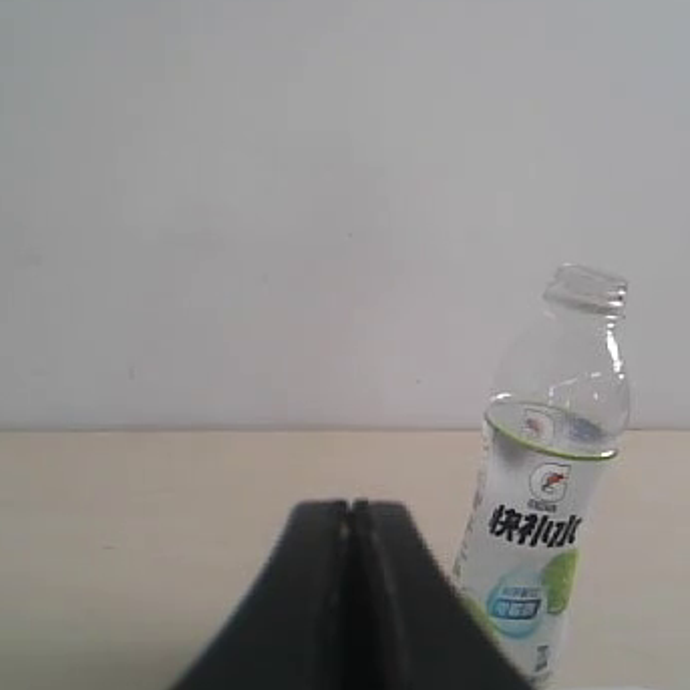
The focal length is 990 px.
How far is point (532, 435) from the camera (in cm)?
47.8
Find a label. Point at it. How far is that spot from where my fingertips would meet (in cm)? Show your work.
Where the fingertips would meet: at (360, 575), depth ~ 12.0 cm
Label: at (520, 552), depth ~ 49.3 cm
Ahead = object depth - fingertip depth = 49.3 - 12.0 = 37.3 cm
Right of the fingertips ~ 8.4 cm
Down from the fingertips ~ 8.8 cm
Distance = sqrt(ahead**2 + right**2 + down**2) = sqrt(37.3**2 + 8.4**2 + 8.8**2) = 39.2 cm
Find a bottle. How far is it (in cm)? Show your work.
Position in the image: (556, 421)
Edges: (486, 452), (596, 484)
Size in pixels = sqrt((596 - 486)**2 + (484 - 452)**2) = 115 px
Actual size ~ 5.5 cm
Depth = focal length * actual size / size in pixels = 990 * 5.5 / 115 = 47.3 cm
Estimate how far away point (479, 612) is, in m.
0.507
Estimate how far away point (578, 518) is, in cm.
49.3
